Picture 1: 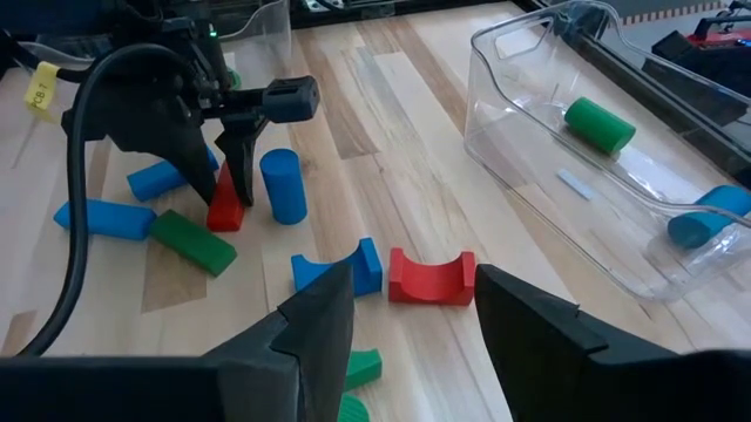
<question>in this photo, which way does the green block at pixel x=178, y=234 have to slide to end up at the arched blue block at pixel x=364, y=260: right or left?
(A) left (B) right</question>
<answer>(B) right</answer>
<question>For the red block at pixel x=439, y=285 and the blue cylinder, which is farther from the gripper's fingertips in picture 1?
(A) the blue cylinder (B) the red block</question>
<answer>(A) the blue cylinder</answer>
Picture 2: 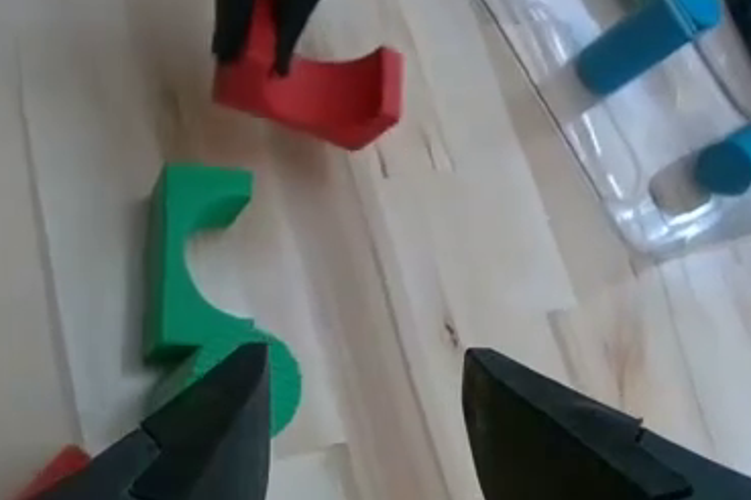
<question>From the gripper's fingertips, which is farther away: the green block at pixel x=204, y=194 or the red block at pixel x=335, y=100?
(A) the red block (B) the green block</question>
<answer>(A) the red block</answer>
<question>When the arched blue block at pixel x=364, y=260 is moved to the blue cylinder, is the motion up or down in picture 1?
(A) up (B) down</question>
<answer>(A) up</answer>
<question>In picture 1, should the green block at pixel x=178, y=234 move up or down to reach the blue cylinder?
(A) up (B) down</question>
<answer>(A) up</answer>
